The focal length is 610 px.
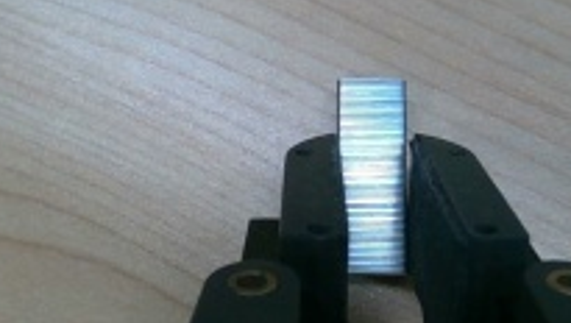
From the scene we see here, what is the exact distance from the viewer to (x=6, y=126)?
0.405ft

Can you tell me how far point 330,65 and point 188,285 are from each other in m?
0.050

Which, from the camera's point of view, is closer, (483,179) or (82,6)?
(483,179)

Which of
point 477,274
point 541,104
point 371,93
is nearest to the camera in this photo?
point 477,274

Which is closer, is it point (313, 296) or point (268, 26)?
point (313, 296)

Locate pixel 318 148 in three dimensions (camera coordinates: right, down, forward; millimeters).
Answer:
(5, -2, 92)

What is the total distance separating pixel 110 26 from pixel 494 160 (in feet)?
0.268

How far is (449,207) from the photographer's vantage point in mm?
76

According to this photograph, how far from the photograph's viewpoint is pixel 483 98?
0.378ft

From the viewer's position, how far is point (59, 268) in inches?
4.57

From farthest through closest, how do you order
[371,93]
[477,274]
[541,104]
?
[541,104]
[371,93]
[477,274]

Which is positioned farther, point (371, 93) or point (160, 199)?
point (160, 199)

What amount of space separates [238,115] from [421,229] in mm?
48

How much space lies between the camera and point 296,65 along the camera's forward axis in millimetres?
121

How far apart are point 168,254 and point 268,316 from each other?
0.055 metres

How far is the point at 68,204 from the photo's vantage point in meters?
0.119

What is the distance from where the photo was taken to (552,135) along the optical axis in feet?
0.369

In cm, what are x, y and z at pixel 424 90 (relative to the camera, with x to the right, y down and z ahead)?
(2.7, -1.4, 11.7)

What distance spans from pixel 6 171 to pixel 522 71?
0.103 meters

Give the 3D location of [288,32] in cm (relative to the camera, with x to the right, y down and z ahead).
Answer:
(0.1, -2.6, 12.2)

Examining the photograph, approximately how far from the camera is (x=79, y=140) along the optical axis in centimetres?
12.1

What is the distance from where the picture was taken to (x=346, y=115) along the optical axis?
0.309ft
